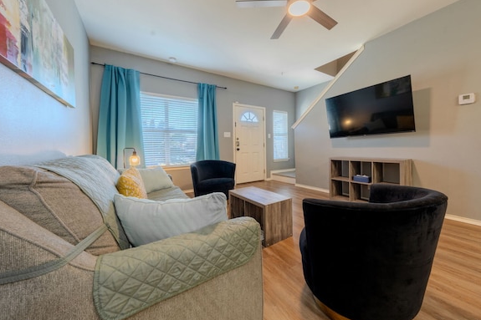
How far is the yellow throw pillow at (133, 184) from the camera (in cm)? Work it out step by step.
Opposite edges: (131, 167), (131, 197)
Actual span ≈ 22.2 cm
Span in pixels = 197 − 167 = 30 px
Focal length ≈ 190 px
Depth = focal length × actual span / span in pixels = 190 × 22.2 / 30 = 140.6 cm
